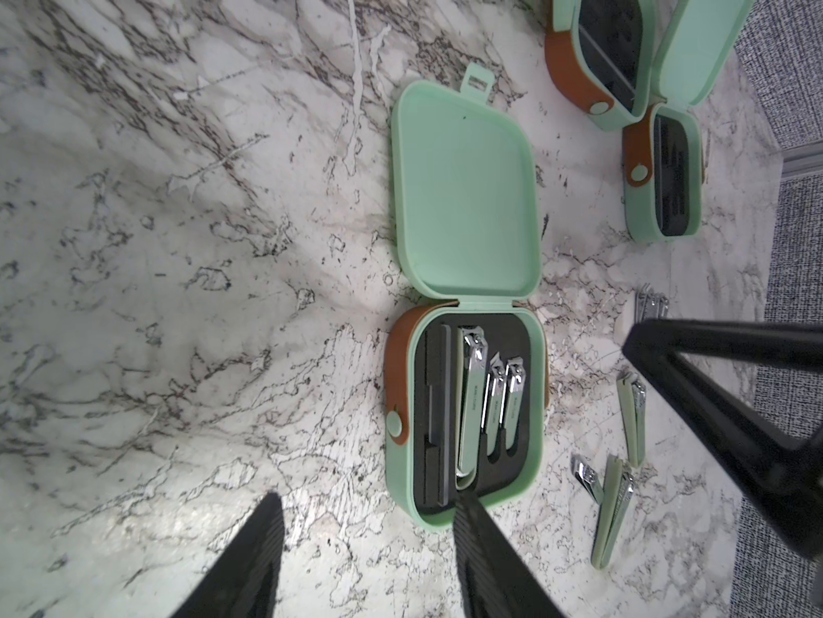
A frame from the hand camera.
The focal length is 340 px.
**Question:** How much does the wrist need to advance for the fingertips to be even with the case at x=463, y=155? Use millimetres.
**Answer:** 153mm

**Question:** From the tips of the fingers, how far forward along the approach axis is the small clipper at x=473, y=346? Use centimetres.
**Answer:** 9.4cm

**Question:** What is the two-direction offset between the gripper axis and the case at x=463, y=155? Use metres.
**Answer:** Right: 0.059m, then up: 0.075m

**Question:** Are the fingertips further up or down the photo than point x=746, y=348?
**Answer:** Down

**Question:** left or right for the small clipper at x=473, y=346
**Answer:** Right

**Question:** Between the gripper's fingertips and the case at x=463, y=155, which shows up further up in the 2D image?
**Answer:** The case at x=463, y=155

